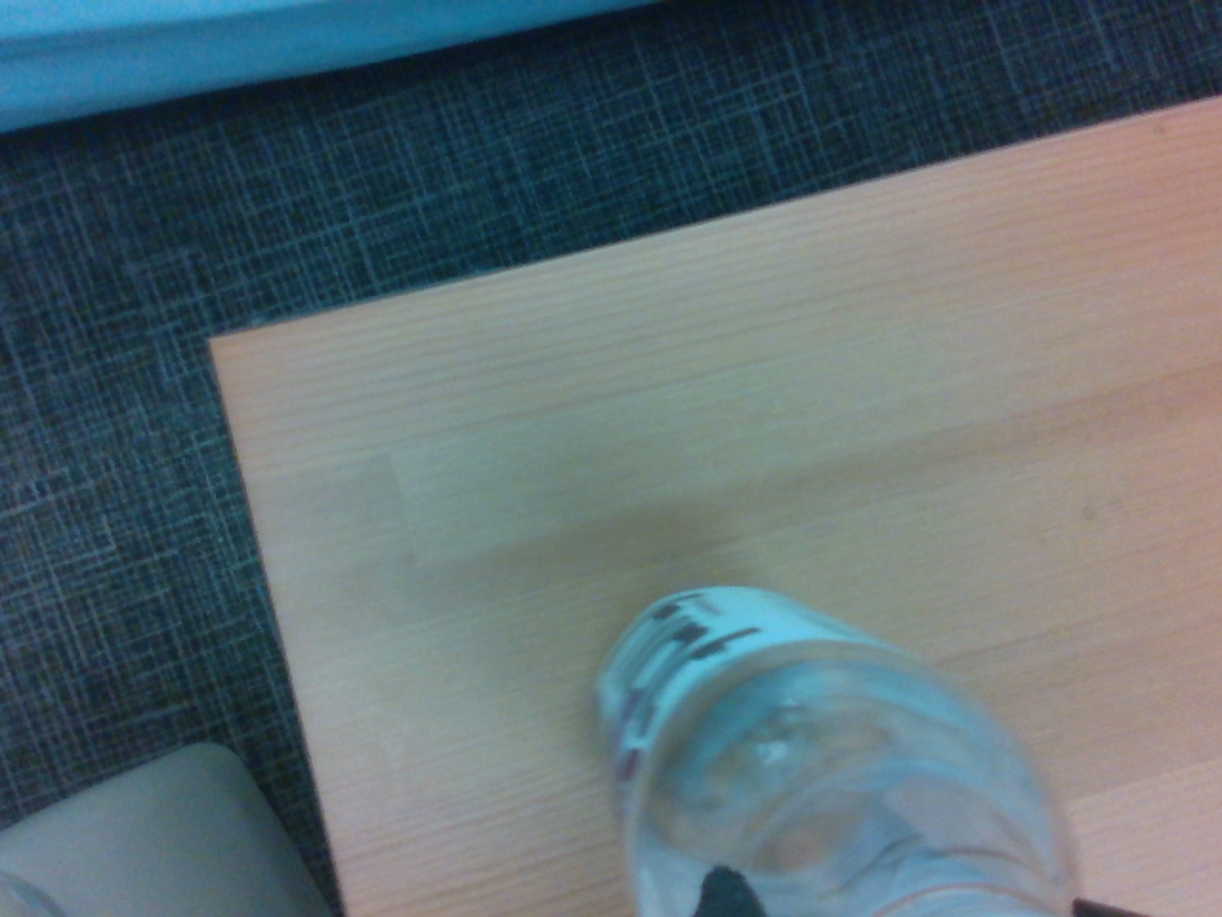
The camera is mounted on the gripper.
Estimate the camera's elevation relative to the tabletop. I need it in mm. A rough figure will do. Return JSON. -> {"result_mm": 303}
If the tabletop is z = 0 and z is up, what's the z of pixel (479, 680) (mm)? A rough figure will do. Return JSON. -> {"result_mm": 0}
